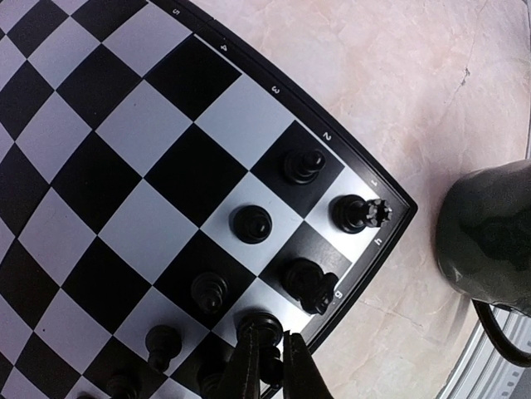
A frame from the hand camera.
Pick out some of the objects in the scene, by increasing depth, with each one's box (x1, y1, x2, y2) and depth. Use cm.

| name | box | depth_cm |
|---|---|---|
| chessboard | [0, 0, 417, 399] | 11.5 |
| dark green mug | [436, 160, 531, 367] | 11.8 |

